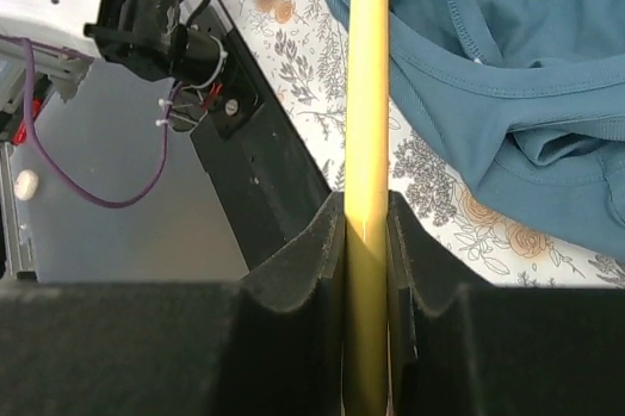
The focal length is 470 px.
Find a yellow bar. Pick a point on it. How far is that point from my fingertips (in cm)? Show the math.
Where the fingertips would meet: pixel (368, 201), depth ≈ 14.9 cm
Yellow bar: pixel (365, 351), depth ≈ 10.6 cm
Ahead = object depth - fingertip depth = 10.6 - 14.9 = -4.3 cm
Right of the fingertips ≈ 0.0 cm
Down from the fingertips ≈ 2.9 cm
Total distance = √(ahead² + right² + down²) = √((-4.3)² + 0.0² + 2.9²) = 5.2 cm
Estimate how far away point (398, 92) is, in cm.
34.0
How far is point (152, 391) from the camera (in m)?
0.029
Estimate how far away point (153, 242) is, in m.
0.569
